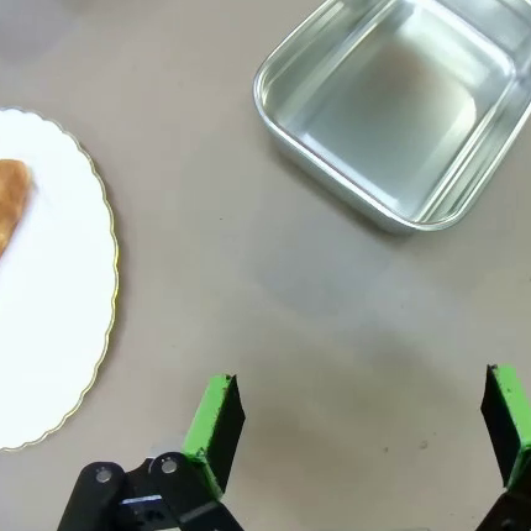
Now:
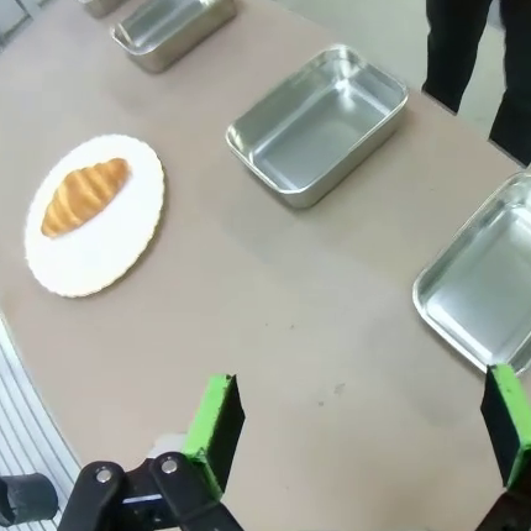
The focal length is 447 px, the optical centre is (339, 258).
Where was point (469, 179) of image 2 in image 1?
out of view
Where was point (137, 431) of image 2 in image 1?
out of view
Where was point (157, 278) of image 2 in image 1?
[144, 399]
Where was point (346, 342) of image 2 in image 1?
hidden
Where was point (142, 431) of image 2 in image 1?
out of view
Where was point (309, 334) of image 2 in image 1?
[451, 446]
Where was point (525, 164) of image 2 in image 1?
hidden
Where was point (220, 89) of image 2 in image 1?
[182, 2]
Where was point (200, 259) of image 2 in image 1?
[224, 354]
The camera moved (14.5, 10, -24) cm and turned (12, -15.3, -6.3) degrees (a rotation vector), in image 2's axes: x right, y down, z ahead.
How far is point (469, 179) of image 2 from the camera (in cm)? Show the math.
Same point in image 1: out of view, so can't triangulate
Estimated depth: about 47.5 cm
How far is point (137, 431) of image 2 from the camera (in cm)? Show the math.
Same point in image 1: out of view, so can't triangulate
Estimated depth: about 42.2 cm
